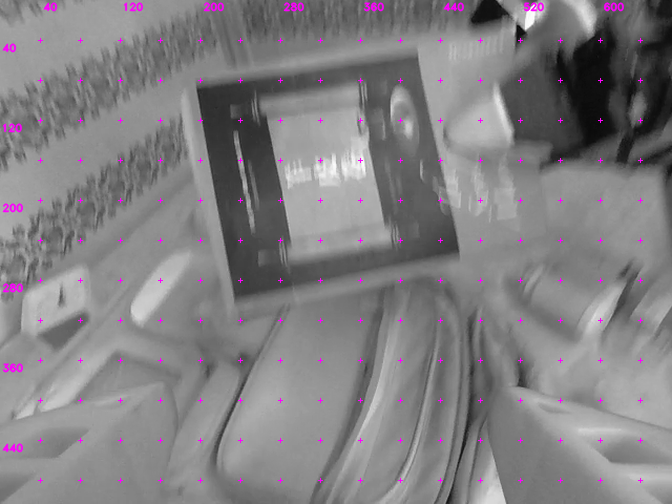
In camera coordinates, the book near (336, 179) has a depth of 248 mm.
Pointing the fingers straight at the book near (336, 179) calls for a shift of 2 mm right and 4 mm up.
